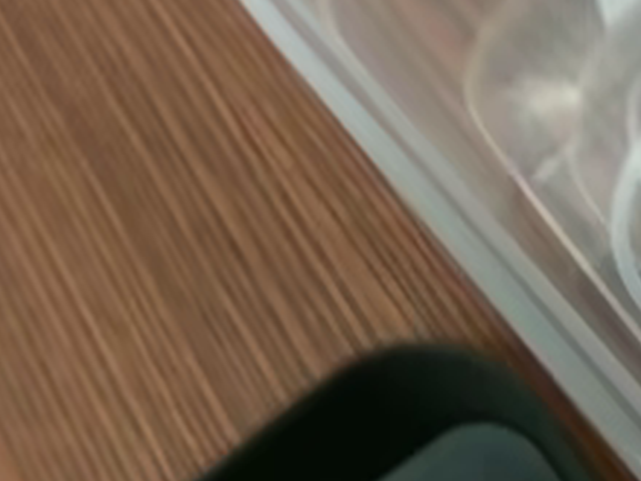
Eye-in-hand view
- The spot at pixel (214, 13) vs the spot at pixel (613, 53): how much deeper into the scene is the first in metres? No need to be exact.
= 0.05
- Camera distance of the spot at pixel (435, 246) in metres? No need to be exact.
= 0.20
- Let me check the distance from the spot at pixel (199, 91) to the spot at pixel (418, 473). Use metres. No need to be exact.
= 0.11
